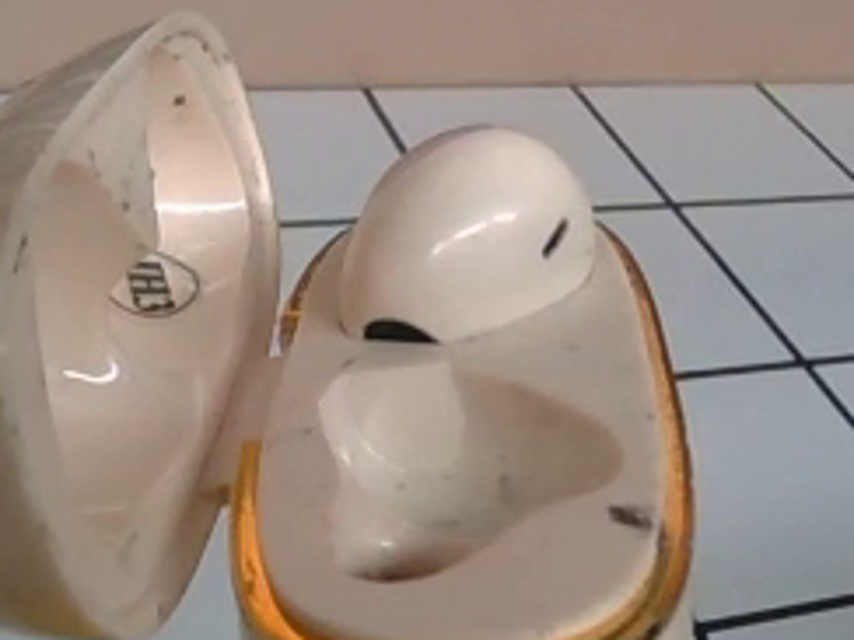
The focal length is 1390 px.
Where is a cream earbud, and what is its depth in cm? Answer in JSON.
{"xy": [474, 236], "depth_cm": 8.2}
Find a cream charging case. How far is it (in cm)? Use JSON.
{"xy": [463, 515], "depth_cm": 7.3}
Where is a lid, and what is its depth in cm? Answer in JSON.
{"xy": [36, 501], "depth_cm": 6.8}
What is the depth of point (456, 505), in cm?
7.3
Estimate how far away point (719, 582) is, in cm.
39.1
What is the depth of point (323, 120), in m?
0.565
